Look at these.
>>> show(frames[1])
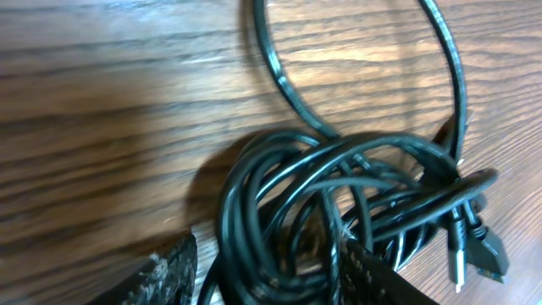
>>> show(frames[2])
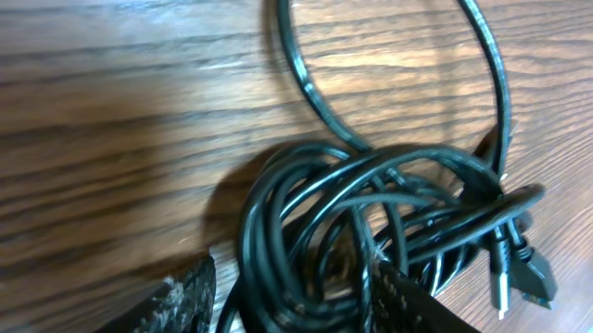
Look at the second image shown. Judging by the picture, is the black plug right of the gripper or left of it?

right

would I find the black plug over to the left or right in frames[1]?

right

